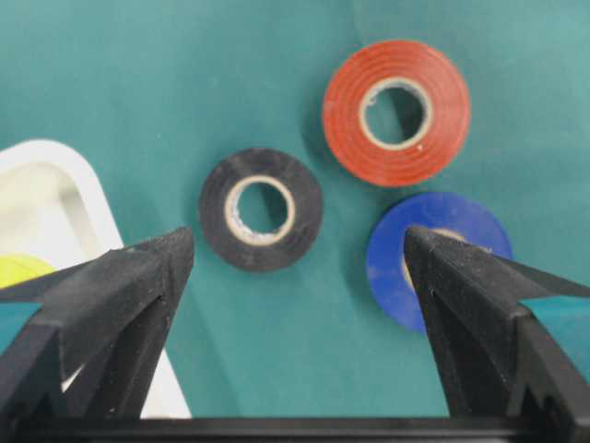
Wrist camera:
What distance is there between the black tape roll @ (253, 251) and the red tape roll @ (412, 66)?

About 12.8 centimeters

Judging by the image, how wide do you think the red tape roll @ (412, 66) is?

About 7.6 centimeters

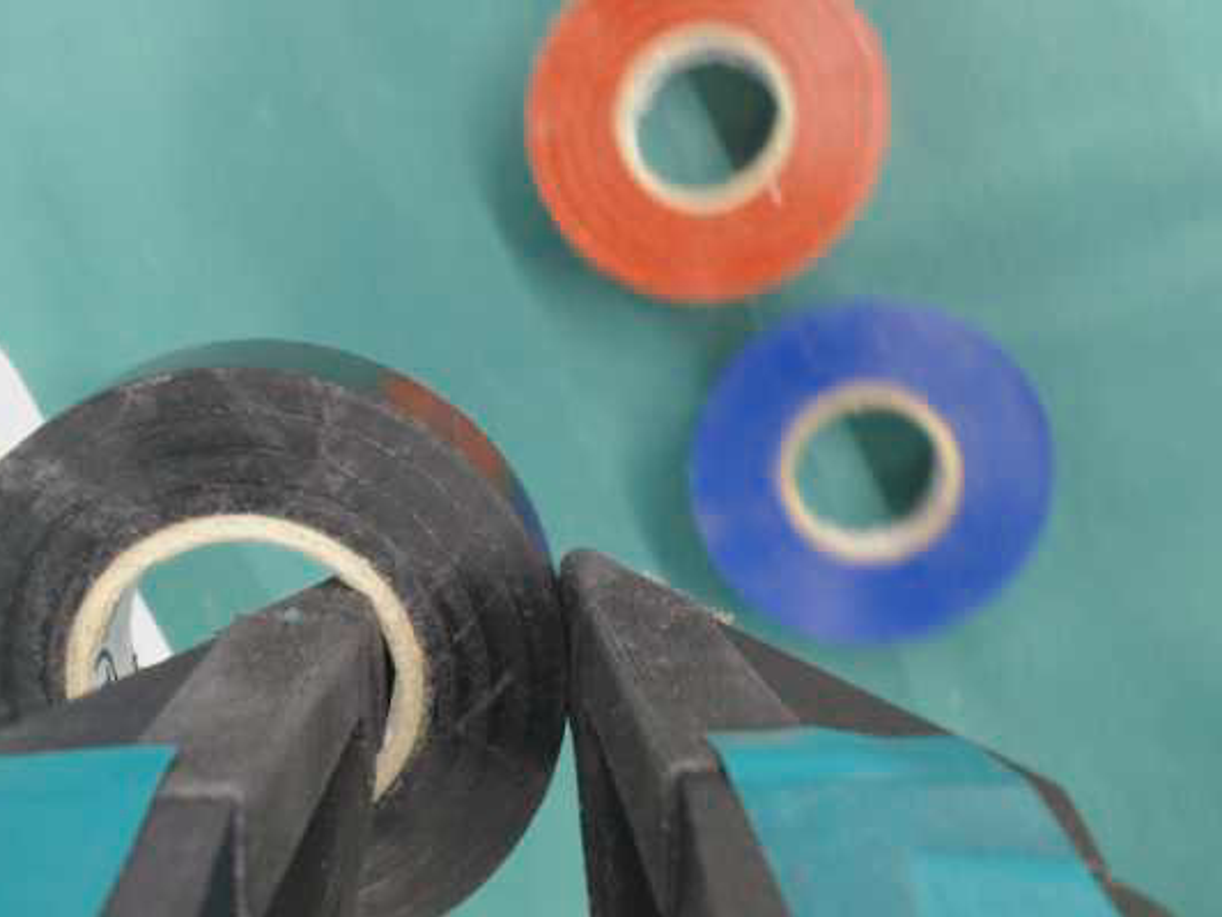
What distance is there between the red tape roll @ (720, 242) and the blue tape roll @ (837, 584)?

About 7.8 centimeters

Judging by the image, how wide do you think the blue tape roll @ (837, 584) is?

About 7.5 centimeters

